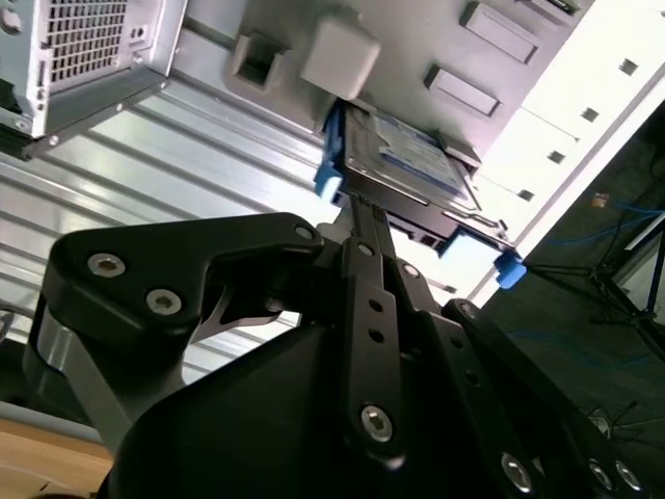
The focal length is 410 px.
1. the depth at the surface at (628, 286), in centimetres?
125 centimetres.
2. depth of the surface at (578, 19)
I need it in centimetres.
Depth: 29 centimetres.
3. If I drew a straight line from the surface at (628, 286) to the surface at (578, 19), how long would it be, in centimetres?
Roughly 125 centimetres.
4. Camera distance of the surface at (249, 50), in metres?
Its depth is about 0.29 metres.
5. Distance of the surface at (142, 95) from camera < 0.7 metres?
Yep
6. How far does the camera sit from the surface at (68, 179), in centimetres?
Looks like 37 centimetres.
